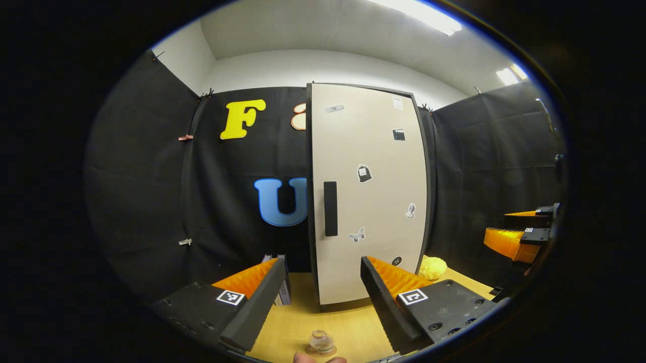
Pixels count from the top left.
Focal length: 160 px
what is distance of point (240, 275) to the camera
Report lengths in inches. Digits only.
3.9

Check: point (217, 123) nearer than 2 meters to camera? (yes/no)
yes

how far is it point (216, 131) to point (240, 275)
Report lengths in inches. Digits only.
40.9

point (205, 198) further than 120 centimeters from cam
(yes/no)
no

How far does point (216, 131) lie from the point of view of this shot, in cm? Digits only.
81.2

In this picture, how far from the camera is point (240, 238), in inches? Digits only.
31.7

